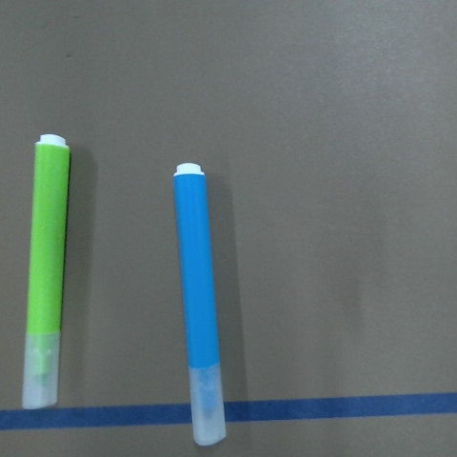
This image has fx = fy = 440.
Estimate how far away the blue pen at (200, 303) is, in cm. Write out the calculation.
Actual size ≈ 1.3 cm
Opposite edges: (183, 305), (214, 302)
Size in the image = √((214 - 183)² + (305 - 302)²) = 31 px
Depth = focal length · actual size / size in the image = 440 · 1.3 / 31 = 18.5 cm
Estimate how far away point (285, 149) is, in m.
0.202
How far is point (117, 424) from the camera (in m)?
0.198
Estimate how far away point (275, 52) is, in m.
0.205
